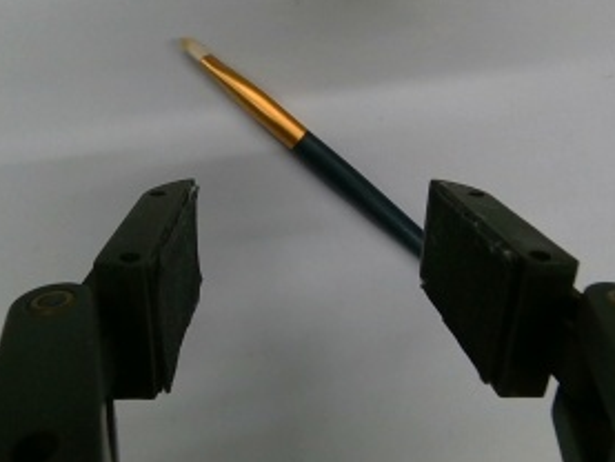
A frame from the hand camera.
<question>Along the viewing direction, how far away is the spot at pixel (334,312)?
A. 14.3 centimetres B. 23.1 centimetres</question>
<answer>A</answer>
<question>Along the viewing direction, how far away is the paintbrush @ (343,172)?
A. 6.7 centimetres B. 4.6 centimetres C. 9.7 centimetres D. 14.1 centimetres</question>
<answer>D</answer>
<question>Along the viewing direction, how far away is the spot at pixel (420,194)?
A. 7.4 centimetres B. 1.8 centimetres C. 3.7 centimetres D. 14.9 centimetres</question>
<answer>D</answer>
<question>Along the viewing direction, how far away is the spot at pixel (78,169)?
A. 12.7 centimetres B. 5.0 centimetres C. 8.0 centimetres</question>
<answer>A</answer>
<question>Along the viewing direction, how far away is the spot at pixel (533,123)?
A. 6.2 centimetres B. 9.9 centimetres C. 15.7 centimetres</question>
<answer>C</answer>
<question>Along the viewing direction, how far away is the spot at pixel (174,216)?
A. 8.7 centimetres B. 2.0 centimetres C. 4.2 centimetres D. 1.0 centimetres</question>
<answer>A</answer>
